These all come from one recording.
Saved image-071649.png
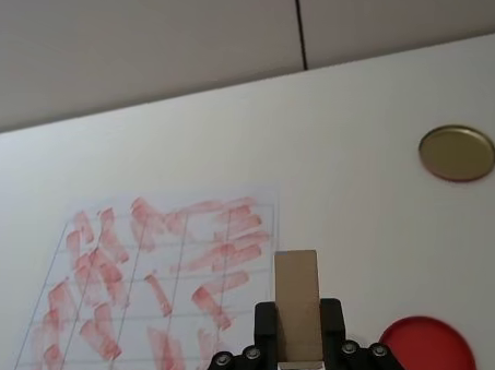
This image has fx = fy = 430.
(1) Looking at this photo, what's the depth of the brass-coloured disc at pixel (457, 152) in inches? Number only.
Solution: 14.7
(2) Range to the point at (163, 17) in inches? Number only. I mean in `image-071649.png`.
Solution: 17.4
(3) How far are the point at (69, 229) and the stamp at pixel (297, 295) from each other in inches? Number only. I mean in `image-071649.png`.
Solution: 12.3
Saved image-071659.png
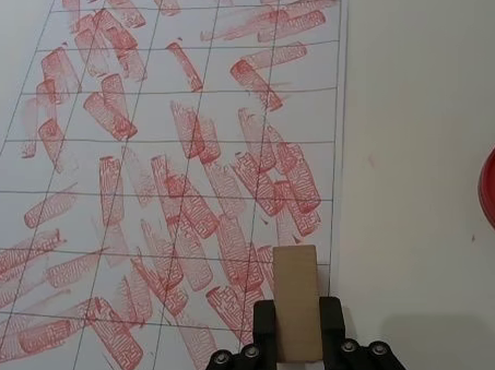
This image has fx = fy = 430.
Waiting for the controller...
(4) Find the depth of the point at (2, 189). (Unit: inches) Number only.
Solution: 10.1
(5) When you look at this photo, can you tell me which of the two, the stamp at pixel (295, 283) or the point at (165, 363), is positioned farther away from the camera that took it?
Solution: point at (165, 363)
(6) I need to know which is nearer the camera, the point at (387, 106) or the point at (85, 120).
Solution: point at (387, 106)
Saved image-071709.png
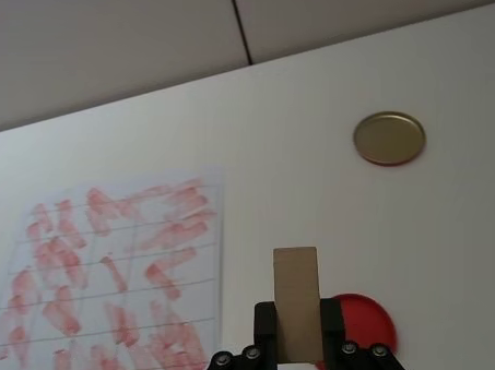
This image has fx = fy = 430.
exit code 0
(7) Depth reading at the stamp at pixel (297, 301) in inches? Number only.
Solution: 6.5
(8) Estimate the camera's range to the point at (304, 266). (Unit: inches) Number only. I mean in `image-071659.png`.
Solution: 6.5
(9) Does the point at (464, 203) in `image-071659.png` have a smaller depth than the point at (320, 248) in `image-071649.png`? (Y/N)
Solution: Y
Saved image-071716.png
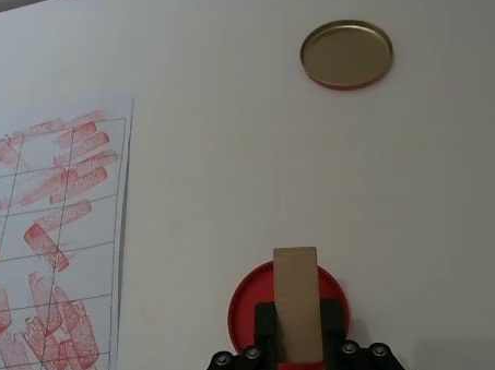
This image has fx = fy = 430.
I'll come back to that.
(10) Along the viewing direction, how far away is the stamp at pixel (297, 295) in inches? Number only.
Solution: 6.5
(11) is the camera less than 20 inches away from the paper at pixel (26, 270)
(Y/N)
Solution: Y
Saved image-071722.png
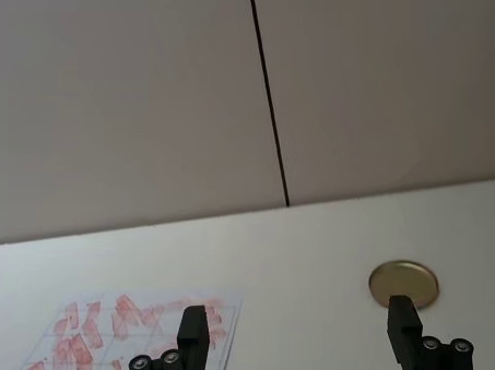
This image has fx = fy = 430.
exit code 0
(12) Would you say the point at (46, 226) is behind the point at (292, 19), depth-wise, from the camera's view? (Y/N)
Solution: Y
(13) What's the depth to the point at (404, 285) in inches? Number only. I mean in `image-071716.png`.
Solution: 8.8
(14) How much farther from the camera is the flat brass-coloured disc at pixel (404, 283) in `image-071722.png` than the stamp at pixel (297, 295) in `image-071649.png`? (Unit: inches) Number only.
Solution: 9.6
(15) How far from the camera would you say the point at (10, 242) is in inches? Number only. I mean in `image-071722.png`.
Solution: 25.2
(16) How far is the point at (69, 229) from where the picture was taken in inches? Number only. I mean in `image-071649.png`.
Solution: 16.2
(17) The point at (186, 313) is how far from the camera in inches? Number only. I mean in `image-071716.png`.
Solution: 9.5
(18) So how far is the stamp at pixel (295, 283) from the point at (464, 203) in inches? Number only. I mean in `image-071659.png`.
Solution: 3.9
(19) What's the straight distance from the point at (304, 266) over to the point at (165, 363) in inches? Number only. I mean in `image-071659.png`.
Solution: 3.4
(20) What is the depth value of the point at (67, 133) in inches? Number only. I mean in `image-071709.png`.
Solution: 20.0
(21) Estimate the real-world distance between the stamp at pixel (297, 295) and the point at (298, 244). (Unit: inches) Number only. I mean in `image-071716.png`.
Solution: 3.3
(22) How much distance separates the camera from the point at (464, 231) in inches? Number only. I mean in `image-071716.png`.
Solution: 9.1
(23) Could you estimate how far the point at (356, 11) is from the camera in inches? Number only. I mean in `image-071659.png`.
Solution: 10.2
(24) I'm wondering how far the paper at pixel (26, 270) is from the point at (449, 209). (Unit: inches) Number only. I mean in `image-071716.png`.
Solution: 10.2
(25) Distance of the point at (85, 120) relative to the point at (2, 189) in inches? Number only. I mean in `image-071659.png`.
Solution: 2.4
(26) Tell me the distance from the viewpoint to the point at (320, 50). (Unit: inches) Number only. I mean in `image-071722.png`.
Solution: 18.3
